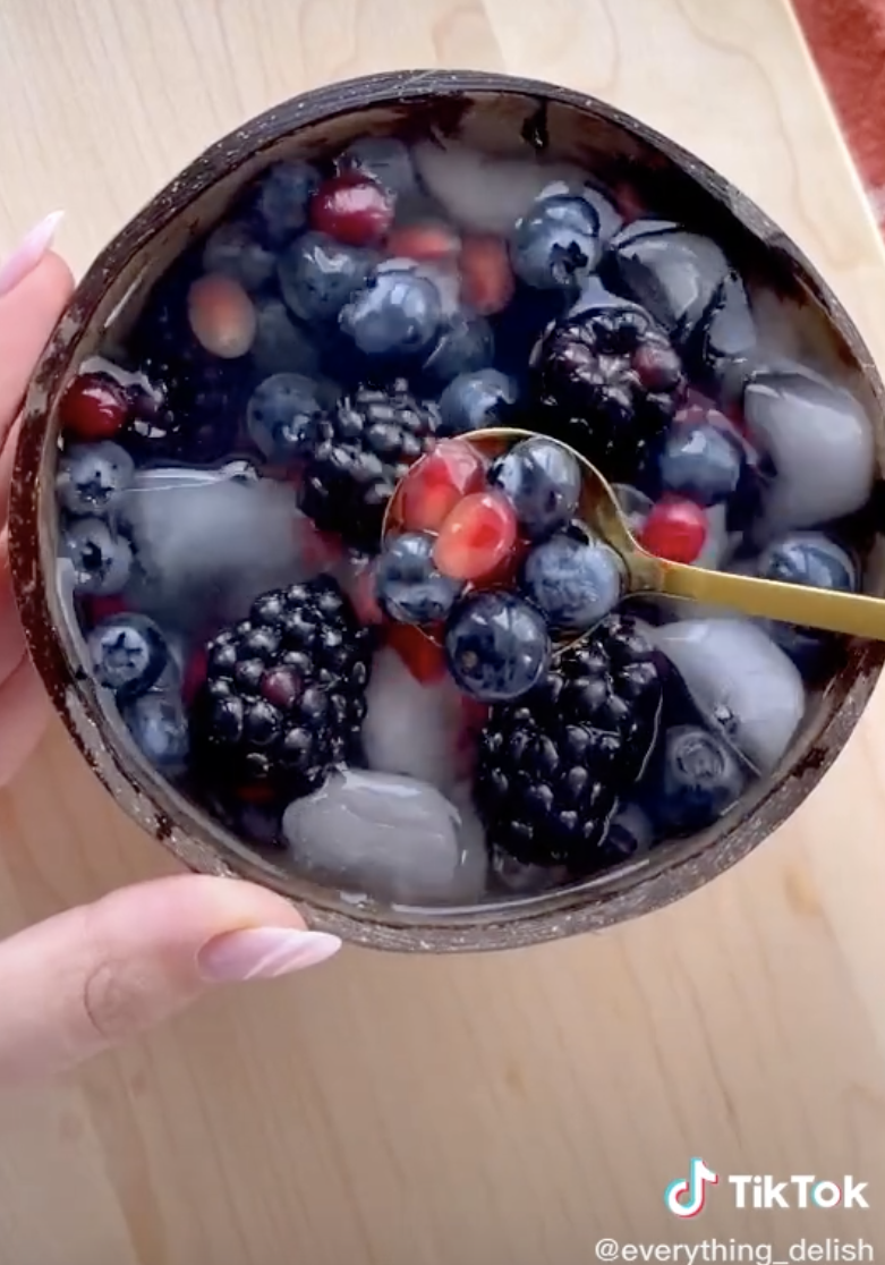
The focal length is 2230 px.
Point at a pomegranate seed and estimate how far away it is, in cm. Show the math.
Position in the image: (476, 536)
Edges: (450, 576), (504, 497)
Size in the image = √((504 - 450)² + (576 - 497)²) = 96 px
Actual size ≈ 1.2 cm
Depth = focal length · actual size / size in the image = 2230 · 1.2 / 96 = 27.9 cm
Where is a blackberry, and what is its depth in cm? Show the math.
Position in the image: (570, 752)
Edges: (515, 855), (634, 622)
Size in the image = √((634 - 515)² + (855 - 622)²) = 262 px
Actual size ≈ 3.3 cm
Depth = focal length · actual size / size in the image = 2230 · 3.3 / 262 = 28.1 cm
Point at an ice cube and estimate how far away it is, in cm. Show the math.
Position in the image: (384, 840)
Edges: (286, 809), (483, 871)
Size in the image = √((483 - 286)² + (871 - 809)²) = 207 px
Actual size ≈ 2.7 cm
Depth = focal length · actual size / size in the image = 2230 · 2.7 / 207 = 29.1 cm
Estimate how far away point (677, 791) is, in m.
0.288
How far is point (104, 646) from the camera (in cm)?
28.5
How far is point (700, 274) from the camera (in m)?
0.288
